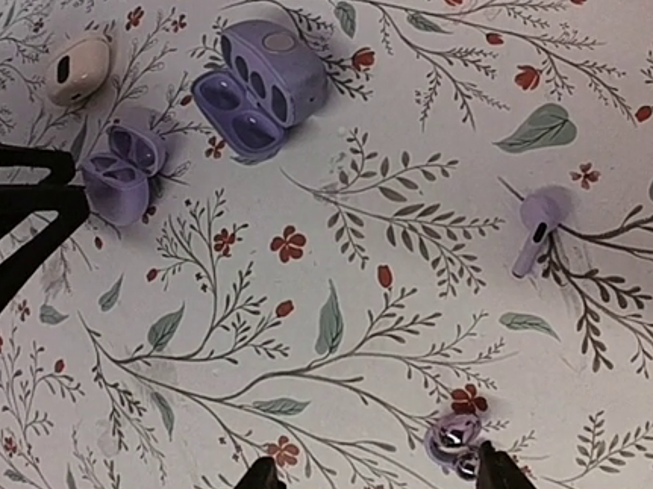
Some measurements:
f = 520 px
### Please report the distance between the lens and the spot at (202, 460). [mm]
About 242 mm

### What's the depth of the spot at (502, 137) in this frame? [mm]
About 202 mm

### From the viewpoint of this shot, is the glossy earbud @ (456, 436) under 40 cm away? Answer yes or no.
Yes

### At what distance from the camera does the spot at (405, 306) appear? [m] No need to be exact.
About 0.21 m

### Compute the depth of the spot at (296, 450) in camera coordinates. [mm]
About 223 mm

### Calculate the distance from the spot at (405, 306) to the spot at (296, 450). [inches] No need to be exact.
About 3 in

